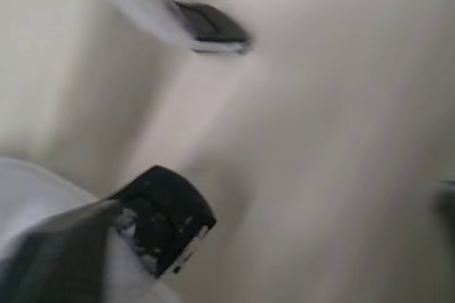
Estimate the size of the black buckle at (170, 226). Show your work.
Actual size ≈ 2.0 cm
Endpoints: (135, 179), (191, 255)
Size in the image = sqrt((191 - 135)^2 + (255 - 179)^2) = 94 px
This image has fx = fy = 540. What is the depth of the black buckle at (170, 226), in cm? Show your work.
Depth = focal length * actual size / size in the image = 540 * 2.0 / 94 = 11.5 cm
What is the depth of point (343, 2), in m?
0.127
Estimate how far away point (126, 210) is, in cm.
10.9
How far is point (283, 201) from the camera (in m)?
0.119
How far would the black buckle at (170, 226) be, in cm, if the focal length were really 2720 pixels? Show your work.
Depth = focal length * actual size / size in the image = 2720 * 2.0 / 94 = 57.9 cm
